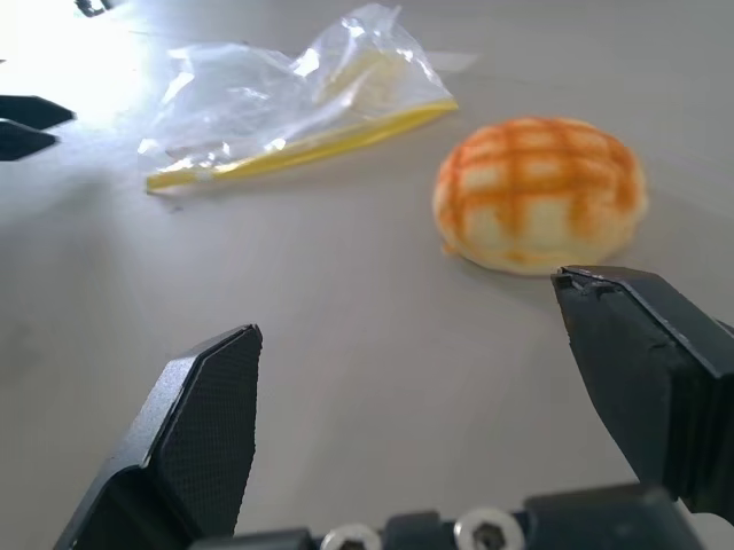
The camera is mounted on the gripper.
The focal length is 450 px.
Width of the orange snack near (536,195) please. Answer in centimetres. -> About 8.8 cm
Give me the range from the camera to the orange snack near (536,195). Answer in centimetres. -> About 17.9 cm
